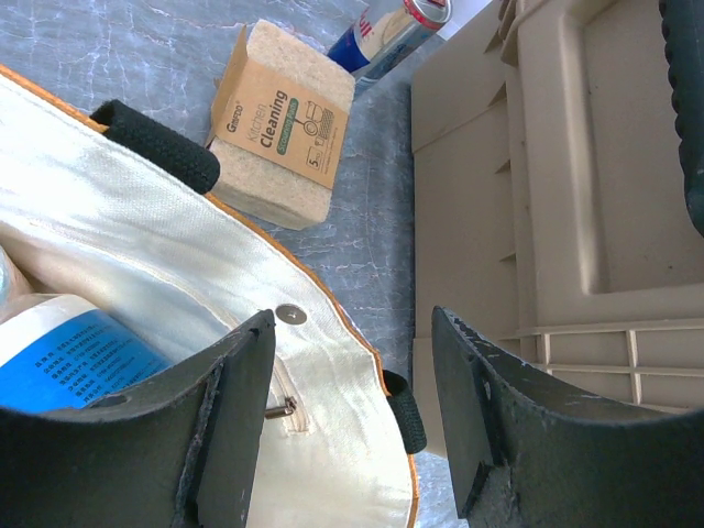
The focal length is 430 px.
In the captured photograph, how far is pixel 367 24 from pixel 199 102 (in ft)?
0.515

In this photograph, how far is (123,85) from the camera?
32.4 centimetres

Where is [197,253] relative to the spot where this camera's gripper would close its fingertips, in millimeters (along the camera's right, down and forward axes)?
(-55, -24, 3)

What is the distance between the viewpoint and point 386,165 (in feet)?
1.510

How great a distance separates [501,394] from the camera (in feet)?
0.261

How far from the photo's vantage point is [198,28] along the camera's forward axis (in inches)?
14.35

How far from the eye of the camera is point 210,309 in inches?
7.98

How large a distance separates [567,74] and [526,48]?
42 millimetres

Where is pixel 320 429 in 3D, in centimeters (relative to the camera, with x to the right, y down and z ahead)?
(-2.0, 8.8, 23.0)

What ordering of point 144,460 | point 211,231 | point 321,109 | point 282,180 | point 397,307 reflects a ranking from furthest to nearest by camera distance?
point 397,307
point 321,109
point 282,180
point 211,231
point 144,460

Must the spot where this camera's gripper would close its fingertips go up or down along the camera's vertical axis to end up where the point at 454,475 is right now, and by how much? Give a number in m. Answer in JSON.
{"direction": "down", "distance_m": 0.038}

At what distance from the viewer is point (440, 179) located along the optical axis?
423 mm

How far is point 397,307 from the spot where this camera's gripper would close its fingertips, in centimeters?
29.2

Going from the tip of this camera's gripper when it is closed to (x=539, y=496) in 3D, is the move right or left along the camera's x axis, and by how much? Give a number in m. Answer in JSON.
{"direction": "right", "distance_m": 0.029}

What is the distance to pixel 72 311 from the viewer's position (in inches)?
7.76

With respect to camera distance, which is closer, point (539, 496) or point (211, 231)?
point (539, 496)

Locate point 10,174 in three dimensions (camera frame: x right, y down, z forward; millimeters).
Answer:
(-98, -25, 119)

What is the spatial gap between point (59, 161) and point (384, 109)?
40.2 cm

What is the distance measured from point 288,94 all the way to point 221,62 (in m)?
0.079

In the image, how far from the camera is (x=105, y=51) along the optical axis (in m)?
0.321

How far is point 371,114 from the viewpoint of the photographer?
0.461 m

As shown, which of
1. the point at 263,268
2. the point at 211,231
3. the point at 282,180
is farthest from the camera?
the point at 282,180

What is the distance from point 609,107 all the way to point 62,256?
0.305m

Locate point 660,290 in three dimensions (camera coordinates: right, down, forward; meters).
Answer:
(0.135, 0.012, 0.191)

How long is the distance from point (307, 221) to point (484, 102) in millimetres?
190

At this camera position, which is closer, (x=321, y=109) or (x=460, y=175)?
(x=321, y=109)

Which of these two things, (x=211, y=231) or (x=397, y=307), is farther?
(x=397, y=307)
